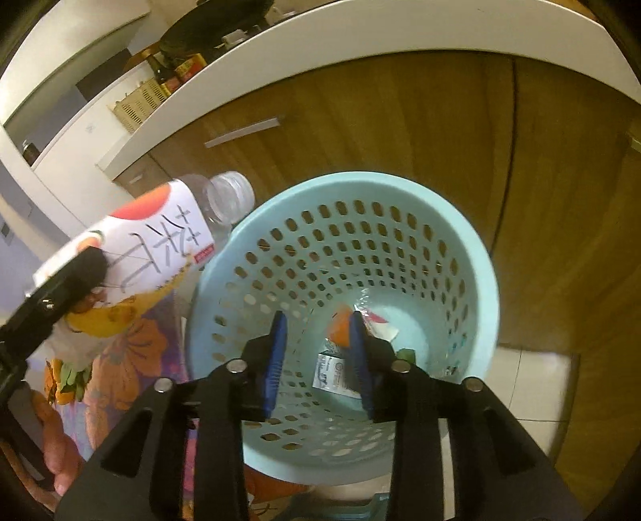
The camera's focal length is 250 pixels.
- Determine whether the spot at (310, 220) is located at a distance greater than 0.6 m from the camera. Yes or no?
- No.
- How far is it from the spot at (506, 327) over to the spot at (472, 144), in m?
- 0.456 m.
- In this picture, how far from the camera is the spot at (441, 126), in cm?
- 17.6 cm.
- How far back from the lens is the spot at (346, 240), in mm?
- 305 mm.
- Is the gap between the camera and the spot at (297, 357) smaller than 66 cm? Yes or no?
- Yes.
